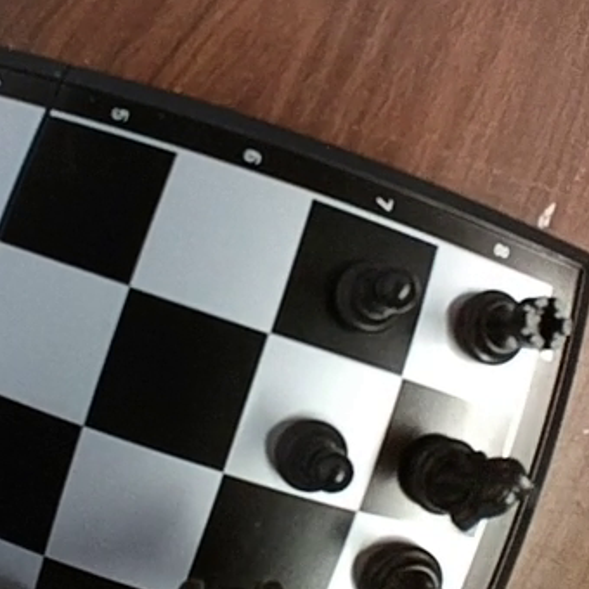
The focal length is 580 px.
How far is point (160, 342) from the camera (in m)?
0.12
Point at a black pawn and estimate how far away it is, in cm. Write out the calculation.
Location: (309, 453)
Opposite edges: (274, 456), (347, 456)
Size in pixels = 347 − 274 = 73 px
Physical size ≈ 1.5 cm
Depth = focal length × physical size ÷ size in pixels = 580 × 1.5 ÷ 73 = 11.9 cm
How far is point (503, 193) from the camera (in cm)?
14.8
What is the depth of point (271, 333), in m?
0.12
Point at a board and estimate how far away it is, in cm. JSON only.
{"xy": [47, 271], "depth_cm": 12.2}
